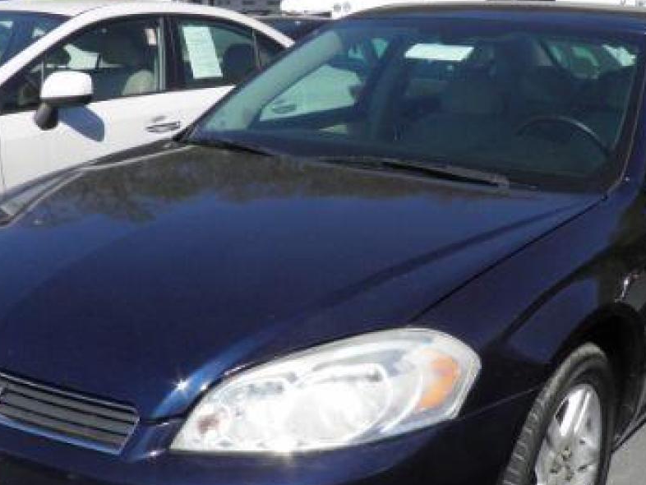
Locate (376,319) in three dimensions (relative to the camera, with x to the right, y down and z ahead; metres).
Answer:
(0.12, 0.17, 2.38)

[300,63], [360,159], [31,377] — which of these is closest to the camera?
[31,377]

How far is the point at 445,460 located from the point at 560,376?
0.48 meters

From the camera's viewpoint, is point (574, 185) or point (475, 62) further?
point (475, 62)

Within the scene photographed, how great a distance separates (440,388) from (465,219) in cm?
69

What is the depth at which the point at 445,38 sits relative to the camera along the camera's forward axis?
153 inches

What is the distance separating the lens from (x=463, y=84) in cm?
369

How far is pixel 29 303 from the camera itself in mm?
2569

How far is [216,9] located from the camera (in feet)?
21.4

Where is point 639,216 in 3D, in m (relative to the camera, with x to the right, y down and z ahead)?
(0.92, -0.07, 3.12)

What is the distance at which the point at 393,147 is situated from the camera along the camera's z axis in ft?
11.5

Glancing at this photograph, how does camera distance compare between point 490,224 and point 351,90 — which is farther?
point 351,90

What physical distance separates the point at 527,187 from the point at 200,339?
1236mm

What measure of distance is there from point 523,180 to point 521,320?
78 centimetres

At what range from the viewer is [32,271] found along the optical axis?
273 cm

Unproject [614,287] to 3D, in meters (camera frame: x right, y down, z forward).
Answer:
(0.79, 0.12, 2.89)

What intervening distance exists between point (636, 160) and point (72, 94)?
9.24 feet

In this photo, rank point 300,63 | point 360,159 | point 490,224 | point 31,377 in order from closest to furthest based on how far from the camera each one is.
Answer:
point 31,377, point 490,224, point 360,159, point 300,63

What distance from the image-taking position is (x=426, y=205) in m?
3.03

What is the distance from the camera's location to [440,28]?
12.9 feet

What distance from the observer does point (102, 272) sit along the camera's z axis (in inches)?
105

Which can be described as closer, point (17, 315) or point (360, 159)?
point (17, 315)

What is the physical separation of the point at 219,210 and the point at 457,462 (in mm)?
1094
